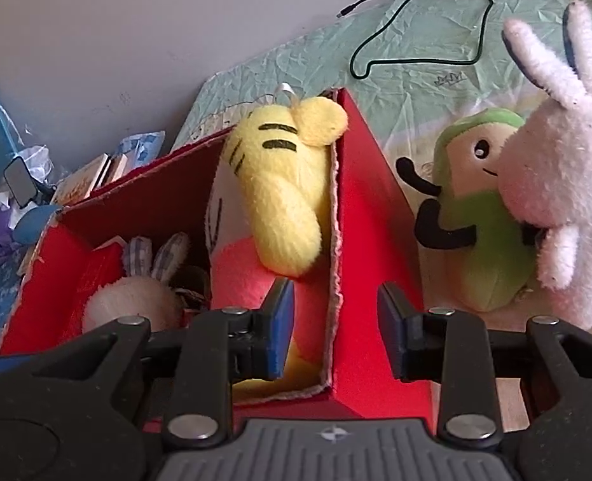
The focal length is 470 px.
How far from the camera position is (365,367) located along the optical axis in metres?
0.195

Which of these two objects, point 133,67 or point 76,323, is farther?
point 133,67

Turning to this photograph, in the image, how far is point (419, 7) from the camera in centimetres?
55.7

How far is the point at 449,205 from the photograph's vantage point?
276mm

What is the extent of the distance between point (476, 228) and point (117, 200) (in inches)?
11.19

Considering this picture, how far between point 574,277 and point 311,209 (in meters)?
0.135

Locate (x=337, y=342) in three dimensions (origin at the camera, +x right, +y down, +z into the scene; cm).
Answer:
(1.5, 3.9, 17.8)

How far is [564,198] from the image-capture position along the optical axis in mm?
196

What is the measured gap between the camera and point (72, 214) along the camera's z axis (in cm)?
40.3

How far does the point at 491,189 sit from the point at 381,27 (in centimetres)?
40.0

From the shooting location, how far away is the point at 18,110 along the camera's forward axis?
2.852 ft

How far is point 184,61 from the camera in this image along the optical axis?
2.456 feet

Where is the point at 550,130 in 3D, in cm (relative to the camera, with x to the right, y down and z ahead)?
(12.0, -4.9, 19.6)

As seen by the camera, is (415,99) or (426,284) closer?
(426,284)

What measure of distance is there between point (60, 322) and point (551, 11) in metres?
0.581

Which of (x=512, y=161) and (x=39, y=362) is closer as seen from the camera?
(x=39, y=362)

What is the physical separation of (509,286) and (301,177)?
0.455 ft

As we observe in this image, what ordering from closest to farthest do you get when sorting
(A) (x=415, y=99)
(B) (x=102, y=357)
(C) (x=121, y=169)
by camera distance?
(B) (x=102, y=357), (A) (x=415, y=99), (C) (x=121, y=169)

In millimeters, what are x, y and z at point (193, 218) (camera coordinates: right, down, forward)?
(-84, -17, 385)

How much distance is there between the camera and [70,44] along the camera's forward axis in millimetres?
738

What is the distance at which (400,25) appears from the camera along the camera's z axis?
554mm

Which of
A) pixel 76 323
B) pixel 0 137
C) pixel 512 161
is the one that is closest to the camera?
pixel 512 161

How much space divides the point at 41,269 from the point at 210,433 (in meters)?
0.384
